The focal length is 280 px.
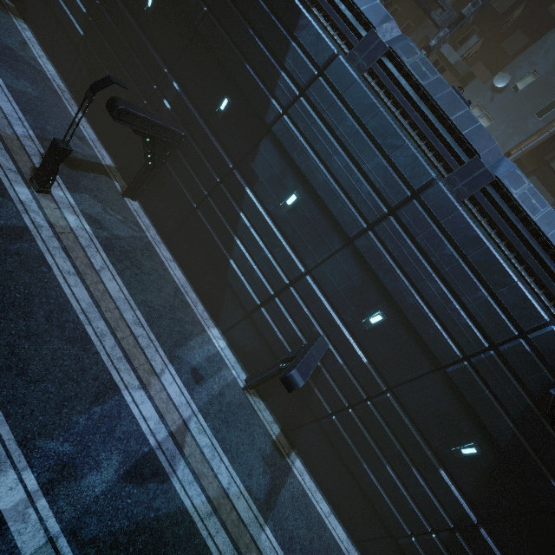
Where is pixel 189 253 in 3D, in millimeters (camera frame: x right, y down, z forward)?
(-4743, -1285, 14953)

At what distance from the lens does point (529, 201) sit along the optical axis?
9312 mm

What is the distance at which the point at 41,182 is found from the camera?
1112 centimetres

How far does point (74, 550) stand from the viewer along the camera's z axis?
6777 millimetres

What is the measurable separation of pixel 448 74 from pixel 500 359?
20552mm

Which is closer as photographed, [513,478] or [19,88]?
[513,478]

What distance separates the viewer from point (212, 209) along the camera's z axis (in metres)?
13.7

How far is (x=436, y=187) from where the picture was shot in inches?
382

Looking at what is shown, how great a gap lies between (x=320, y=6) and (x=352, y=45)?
214 cm

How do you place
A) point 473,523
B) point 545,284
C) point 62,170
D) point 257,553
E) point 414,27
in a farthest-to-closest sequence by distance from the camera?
1. point 414,27
2. point 62,170
3. point 473,523
4. point 257,553
5. point 545,284

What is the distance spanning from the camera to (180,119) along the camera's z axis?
45.0 feet

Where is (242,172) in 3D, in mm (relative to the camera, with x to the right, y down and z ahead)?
(-1636, -4909, 12930)

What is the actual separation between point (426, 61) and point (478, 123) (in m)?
2.98

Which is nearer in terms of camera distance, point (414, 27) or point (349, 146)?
point (349, 146)

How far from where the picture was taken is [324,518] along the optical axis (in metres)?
13.1

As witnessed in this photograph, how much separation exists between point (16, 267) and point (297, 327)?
1068 cm

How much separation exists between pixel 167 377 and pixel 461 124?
1439cm

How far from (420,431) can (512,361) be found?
4.62 metres

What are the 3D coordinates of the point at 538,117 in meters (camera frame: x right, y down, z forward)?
(16.61, -10.20, 17.69)

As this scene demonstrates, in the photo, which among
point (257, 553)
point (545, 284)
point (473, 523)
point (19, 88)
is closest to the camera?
point (545, 284)

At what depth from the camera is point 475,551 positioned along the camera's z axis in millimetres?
11039

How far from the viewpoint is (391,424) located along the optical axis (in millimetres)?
11648
